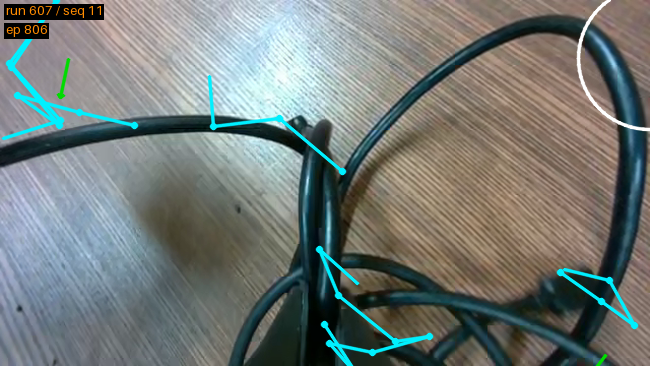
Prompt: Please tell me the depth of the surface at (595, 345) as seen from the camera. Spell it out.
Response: One hundred thirty millimetres

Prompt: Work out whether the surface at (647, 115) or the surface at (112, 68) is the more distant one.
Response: The surface at (112, 68)

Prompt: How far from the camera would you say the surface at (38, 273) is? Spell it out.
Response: One hundred eighty millimetres

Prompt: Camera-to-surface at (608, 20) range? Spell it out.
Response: One hundred fifty-six millimetres

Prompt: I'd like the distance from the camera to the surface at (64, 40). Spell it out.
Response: Two hundred thirteen millimetres

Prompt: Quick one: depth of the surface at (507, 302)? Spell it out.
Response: One hundred thirty-eight millimetres

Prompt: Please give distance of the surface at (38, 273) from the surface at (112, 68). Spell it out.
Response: One hundred twenty-six millimetres

